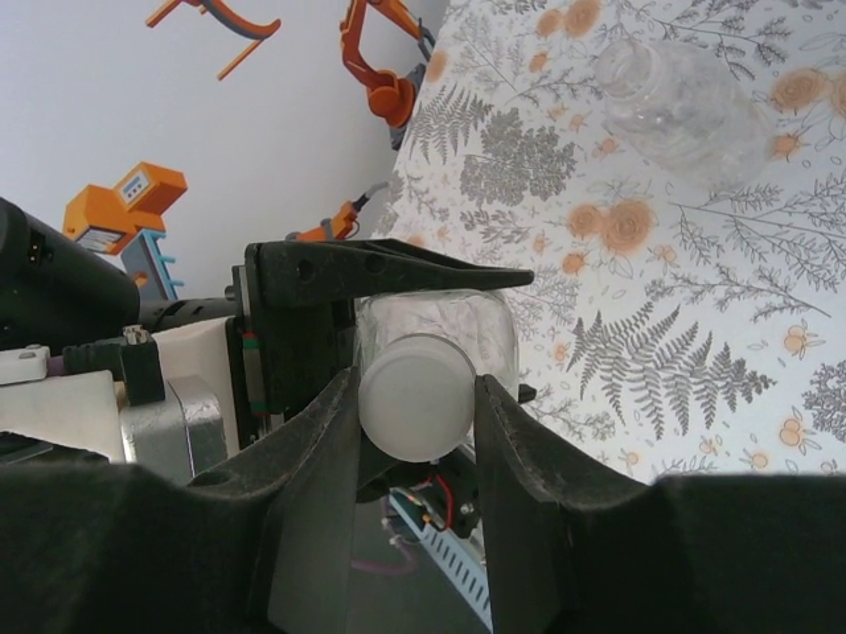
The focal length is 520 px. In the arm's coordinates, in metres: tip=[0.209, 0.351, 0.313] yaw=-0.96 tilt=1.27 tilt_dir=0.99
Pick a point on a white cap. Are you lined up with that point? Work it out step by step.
White cap: pixel (413, 394)
Where the gripper would land if it went straight down: (777, 409)
Offset right in the image ≈ 0.009 m (measured in the arm's xy plane; from this camera angle, the point appears left of the landing spot)
Offset up in the image ≈ -0.004 m
Image right, in the arm's axes = (cos(yaw), sin(yaw)) = (cos(-0.96), sin(-0.96)) = (0.574, -0.819)
Image up, in the arm's axes = (-sin(yaw), cos(yaw)) = (0.819, 0.574)
Move = offset right × image right + offset up × image up = 0.009 × (0.574, -0.819) + (-0.004) × (0.819, 0.574) = (0.002, -0.010) m
Target = tip + move = (0.209, 0.351) + (0.002, -0.010) = (0.211, 0.341) m
Distance to move = √(0.002² + (-0.010)²) = 0.010 m
Lined up (within 0.02 m)? 0.010 < 0.02, so yes
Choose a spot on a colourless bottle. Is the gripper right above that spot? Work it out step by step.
Colourless bottle: pixel (674, 93)
Where the gripper would land if it went straight down: (777, 409)
Offset right in the image ≈ 0.012 m (measured in the arm's xy plane; from this camera angle, the point appears left of the landing spot)
Offset up in the image ≈ 0.166 m
Image right, in the arm's axes = (cos(yaw), sin(yaw)) = (cos(-0.96), sin(-0.96)) = (0.574, -0.819)
Image up, in the arm's axes = (-sin(yaw), cos(yaw)) = (0.819, 0.574)
Move = offset right × image right + offset up × image up = 0.012 × (0.574, -0.819) + 0.166 × (0.819, 0.574) = (0.143, 0.085) m
Target = tip + move = (0.209, 0.351) + (0.143, 0.085) = (0.352, 0.436) m
Distance to move = √(0.143² + 0.085²) = 0.166 m
Lined up (within 0.02 m)? 0.166 ≥ 0.02, so no
